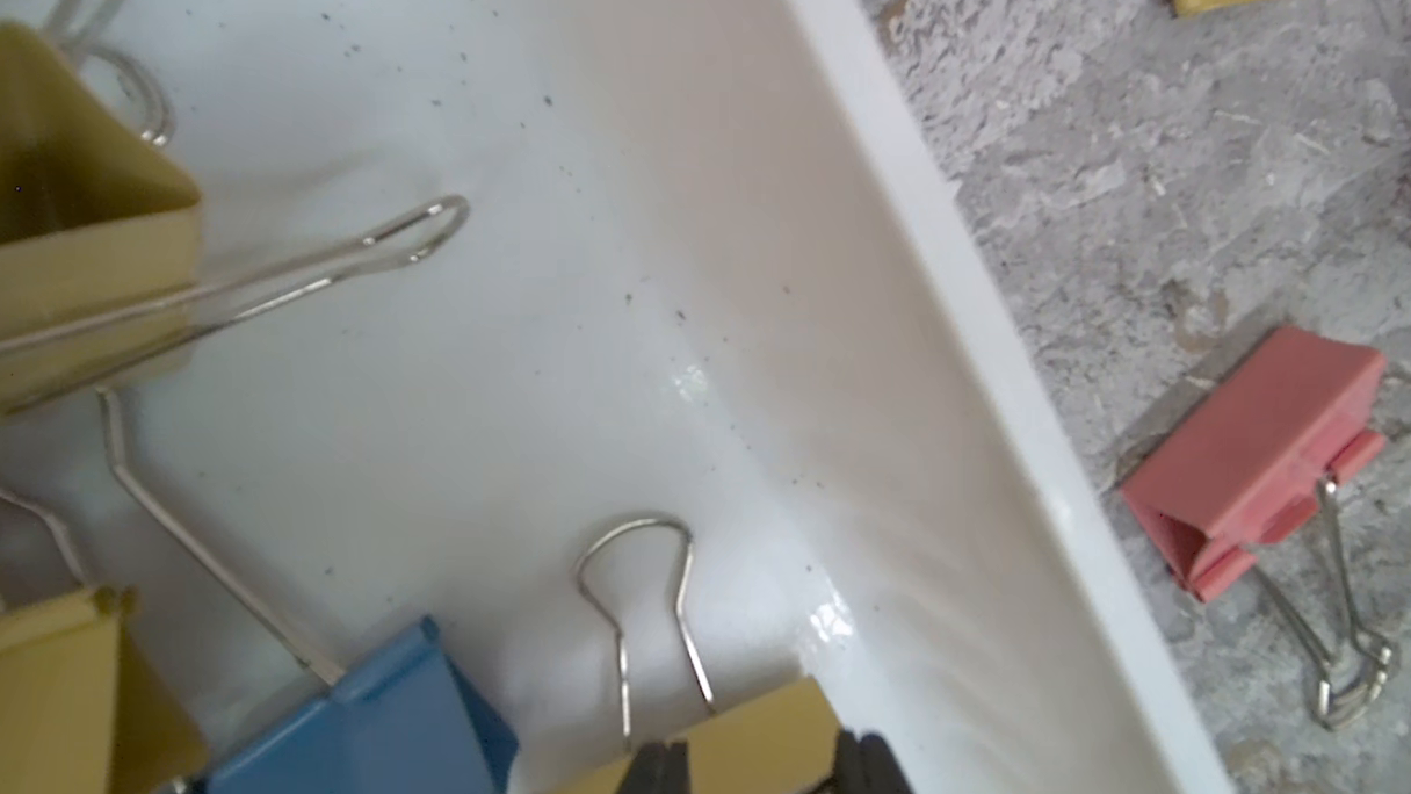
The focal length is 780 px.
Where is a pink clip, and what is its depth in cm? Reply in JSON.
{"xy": [1224, 496], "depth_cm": 14.4}
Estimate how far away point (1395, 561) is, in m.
0.177
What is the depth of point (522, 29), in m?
0.112
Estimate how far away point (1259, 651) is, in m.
0.167
